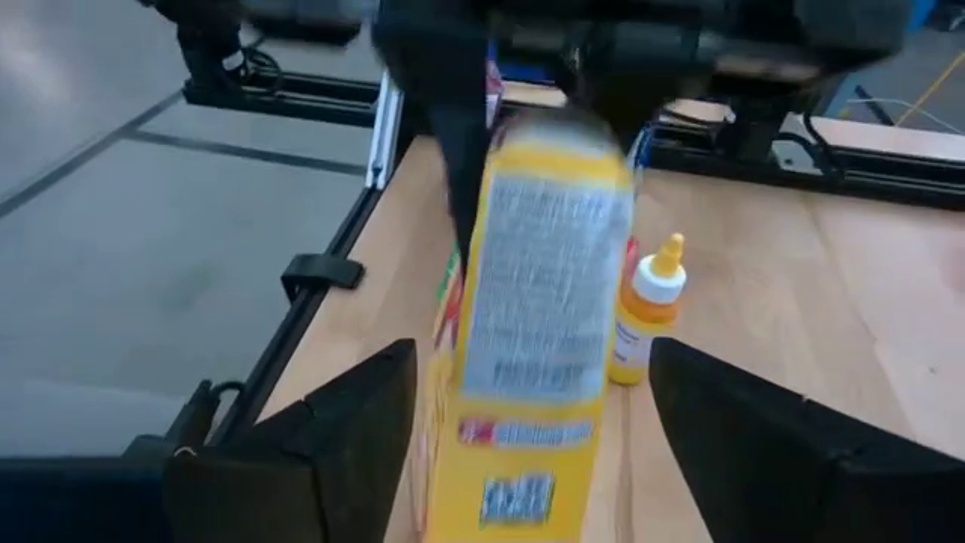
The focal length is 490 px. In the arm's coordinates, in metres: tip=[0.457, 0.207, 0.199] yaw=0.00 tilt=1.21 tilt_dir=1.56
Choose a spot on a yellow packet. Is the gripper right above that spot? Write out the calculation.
Yellow packet: at (517, 385)
Spot straight below the gripper: (531, 367)
Gap right in the picture ≈ -0.003 m
Gap up in the picture ≈ -0.001 m
Picture right, in the arm's axes = (cos(yaw), sin(yaw)) = (cos(0.00), sin(0.00)) = (1.000, 0.000)
Picture up, in the arm's axes = (-sin(yaw), cos(yaw)) = (0.000, 1.000)
Move = gap right × picture right + gap up × picture up = -0.003 × (1.000, 0.000) + (-0.001) × (0.000, 1.000) = (-0.003, -0.001) m
Goal = tip + move = (0.457, 0.207) + (-0.003, -0.001) = (0.454, 0.206) m
Distance to move = √((-0.003)² + (-0.001)²) = 0.003 m
Lined up (within 0.02 m)? 0.003 < 0.02, so yes
